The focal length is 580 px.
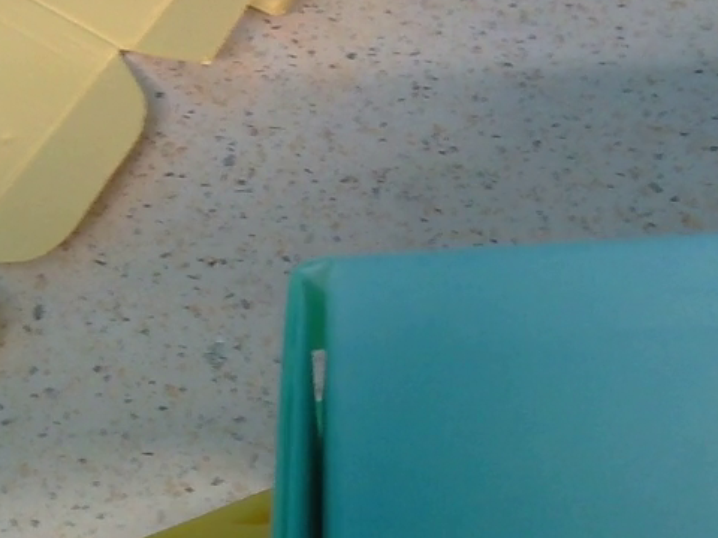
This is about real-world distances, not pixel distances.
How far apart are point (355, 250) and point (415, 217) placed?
0.025 m

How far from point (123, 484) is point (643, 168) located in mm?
212

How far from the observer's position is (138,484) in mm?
178

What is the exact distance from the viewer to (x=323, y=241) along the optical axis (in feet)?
0.674

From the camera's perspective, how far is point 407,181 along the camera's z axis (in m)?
0.214

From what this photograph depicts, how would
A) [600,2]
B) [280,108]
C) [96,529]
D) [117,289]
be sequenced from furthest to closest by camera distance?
[600,2], [280,108], [117,289], [96,529]

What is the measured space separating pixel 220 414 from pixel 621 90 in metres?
0.189

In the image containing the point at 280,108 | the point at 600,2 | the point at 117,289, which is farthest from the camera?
the point at 600,2

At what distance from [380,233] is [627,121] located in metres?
0.103

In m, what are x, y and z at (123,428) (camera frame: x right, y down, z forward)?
(-0.077, 0.052, 0.183)

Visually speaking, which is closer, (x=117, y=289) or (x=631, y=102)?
(x=117, y=289)

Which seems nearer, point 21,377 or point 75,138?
point 21,377

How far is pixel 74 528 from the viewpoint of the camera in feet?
0.568

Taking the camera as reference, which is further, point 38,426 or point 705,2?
point 705,2

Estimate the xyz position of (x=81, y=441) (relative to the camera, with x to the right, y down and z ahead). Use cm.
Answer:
(-9.1, 5.6, 18.1)

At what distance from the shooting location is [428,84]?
8.89 inches

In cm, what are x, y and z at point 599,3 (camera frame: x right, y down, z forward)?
(9.4, -10.4, 24.0)

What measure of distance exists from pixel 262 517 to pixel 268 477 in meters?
0.111

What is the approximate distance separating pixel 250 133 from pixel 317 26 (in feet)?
0.173

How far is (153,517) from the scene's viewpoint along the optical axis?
0.576 ft

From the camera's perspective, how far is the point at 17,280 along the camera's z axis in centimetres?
19.6

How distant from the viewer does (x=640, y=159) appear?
8.70 inches

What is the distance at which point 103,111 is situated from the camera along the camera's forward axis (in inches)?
8.32
